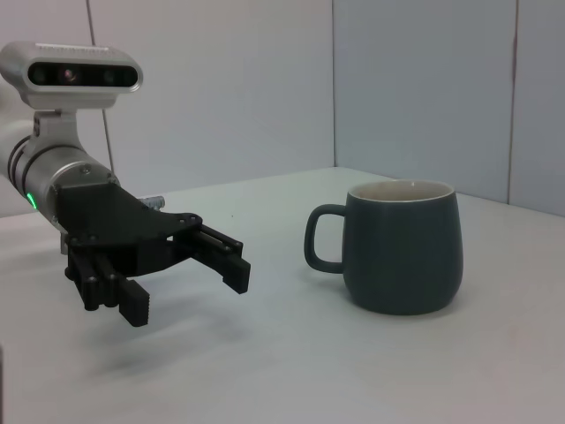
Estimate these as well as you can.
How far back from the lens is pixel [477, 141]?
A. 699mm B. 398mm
A. 699mm
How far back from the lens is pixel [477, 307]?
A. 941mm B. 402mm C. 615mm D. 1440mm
B. 402mm
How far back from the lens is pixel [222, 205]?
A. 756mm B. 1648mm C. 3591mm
A. 756mm
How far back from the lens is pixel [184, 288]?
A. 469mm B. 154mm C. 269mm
A. 469mm
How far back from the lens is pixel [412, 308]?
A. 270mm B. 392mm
B. 392mm
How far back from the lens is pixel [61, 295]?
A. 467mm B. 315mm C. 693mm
A. 467mm
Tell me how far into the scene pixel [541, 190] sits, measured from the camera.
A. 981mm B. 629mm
B. 629mm
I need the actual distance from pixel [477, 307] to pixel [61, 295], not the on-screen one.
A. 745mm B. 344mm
B. 344mm
